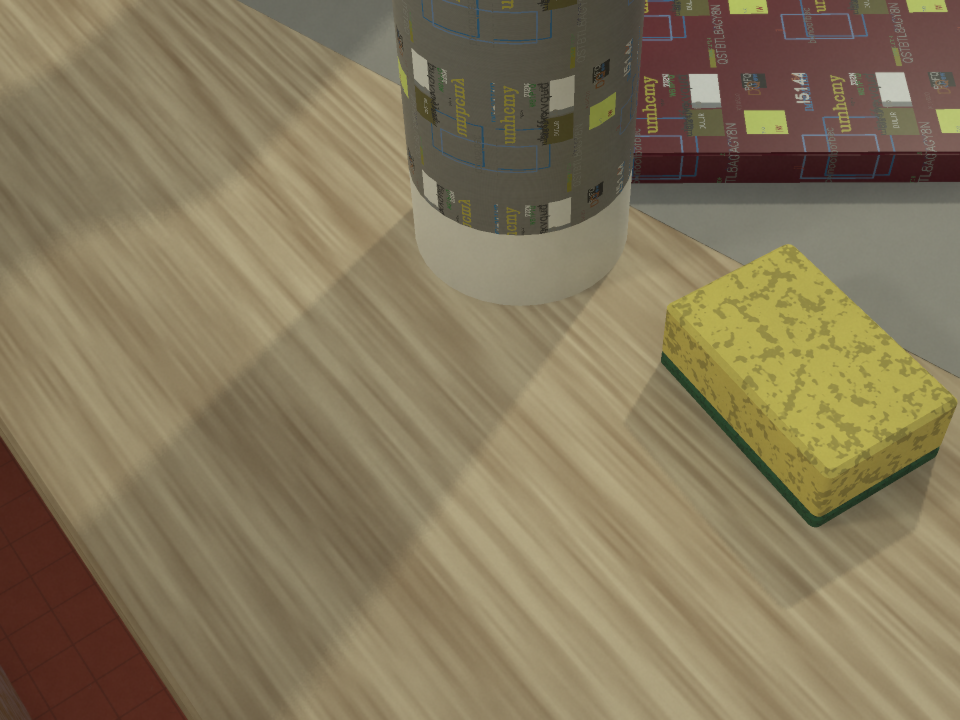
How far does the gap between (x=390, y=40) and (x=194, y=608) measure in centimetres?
30.3

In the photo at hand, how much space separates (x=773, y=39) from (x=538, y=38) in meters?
0.210

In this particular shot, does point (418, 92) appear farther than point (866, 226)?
No

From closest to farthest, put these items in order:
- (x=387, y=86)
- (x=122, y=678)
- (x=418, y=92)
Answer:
(x=418, y=92) → (x=387, y=86) → (x=122, y=678)

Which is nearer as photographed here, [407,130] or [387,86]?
[407,130]

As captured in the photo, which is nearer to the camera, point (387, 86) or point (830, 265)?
point (830, 265)

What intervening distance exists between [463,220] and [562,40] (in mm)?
92

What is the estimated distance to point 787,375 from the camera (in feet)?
1.554

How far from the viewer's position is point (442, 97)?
1.541 ft

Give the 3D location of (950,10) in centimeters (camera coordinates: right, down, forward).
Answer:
(21.3, -15.8, 62.1)

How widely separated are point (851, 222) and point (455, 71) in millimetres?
197

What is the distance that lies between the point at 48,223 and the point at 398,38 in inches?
7.54

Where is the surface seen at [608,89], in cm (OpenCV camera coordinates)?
(4.4, -9.3, 47.0)

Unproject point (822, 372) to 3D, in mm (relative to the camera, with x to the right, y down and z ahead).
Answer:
(118, 4, 474)

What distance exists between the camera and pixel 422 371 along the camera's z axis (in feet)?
1.713

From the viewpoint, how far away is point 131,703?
1284 millimetres

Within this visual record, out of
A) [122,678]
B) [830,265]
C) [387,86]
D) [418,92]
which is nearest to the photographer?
[418,92]

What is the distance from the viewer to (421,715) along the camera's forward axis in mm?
435

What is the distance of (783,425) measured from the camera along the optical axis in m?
0.461

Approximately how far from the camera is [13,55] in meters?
0.649

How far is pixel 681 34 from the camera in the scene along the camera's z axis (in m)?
0.616

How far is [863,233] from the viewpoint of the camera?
0.559 meters

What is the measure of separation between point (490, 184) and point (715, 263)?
112mm
